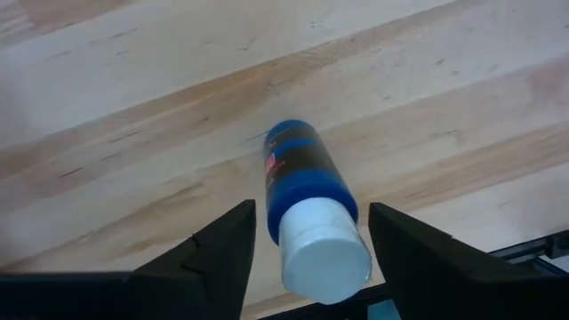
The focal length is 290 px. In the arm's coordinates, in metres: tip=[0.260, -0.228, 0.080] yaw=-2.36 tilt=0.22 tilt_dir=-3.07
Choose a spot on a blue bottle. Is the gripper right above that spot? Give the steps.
Blue bottle: at (304, 190)
Spot straight below the gripper: (313, 212)
Error right in the picture ≈ -0.004 m
Error up in the picture ≈ 0.013 m
Picture right, in the arm's axes = (cos(yaw), sin(yaw)) = (cos(-2.36), sin(-2.36)) = (-0.710, -0.704)
Picture up, in the arm's axes = (-sin(yaw), cos(yaw)) = (0.704, -0.710)
Move = error right · picture right + error up · picture up = -0.004 · (-0.710, -0.704) + 0.013 · (0.704, -0.710) = (0.012, -0.006) m
New position = tip + move = (0.260, -0.228) + (0.012, -0.006) = (0.272, -0.234) m
Length of the move = √(0.012² + (-0.006)²) = 0.013 m
Lined up (within 0.02 m)? 0.013 < 0.02, so yes
